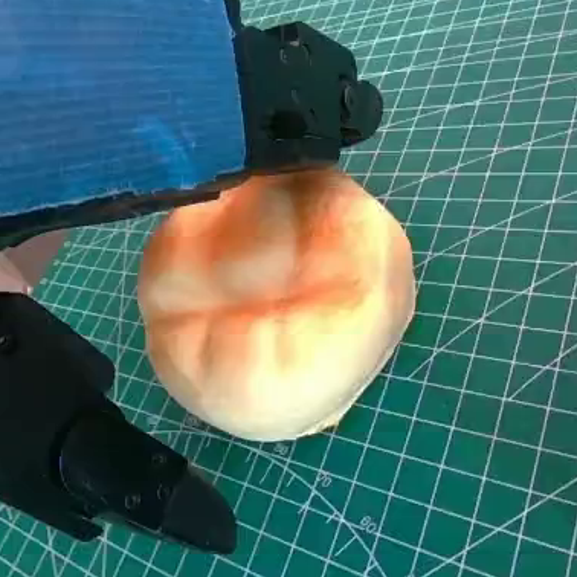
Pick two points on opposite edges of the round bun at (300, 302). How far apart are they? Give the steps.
Physical size ≈ 7.1 cm
Edge pixels: (145, 328), (413, 284)
Apparent size = √((413 − 145)² + (328 − 284)²) = 272 px
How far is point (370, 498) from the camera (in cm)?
14.6
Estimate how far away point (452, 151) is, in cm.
19.1
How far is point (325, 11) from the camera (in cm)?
26.9
